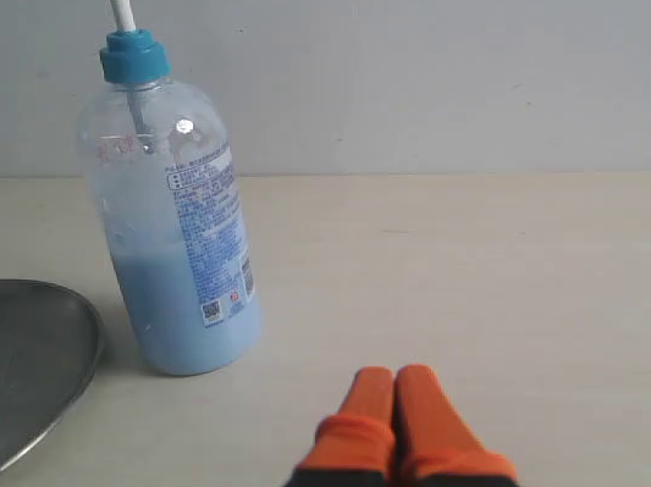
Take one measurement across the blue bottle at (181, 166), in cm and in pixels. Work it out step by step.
Physical size ≈ 8.3 cm
Opposite edges: (89, 186), (233, 155)
Apparent size = sqrt((233 - 89)^2 + (186 - 155)^2) = 147 px
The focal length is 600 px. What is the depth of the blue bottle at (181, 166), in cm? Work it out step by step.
Distance from the camera = focal length * physical size / apparent size = 600 * 8.3 / 147 = 33.9 cm
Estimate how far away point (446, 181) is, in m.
0.676
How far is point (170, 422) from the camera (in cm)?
38.0
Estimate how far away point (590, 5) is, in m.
0.581
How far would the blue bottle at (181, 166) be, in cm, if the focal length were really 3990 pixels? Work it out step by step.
Distance from the camera = focal length * physical size / apparent size = 3990 * 8.3 / 147 = 225.3 cm
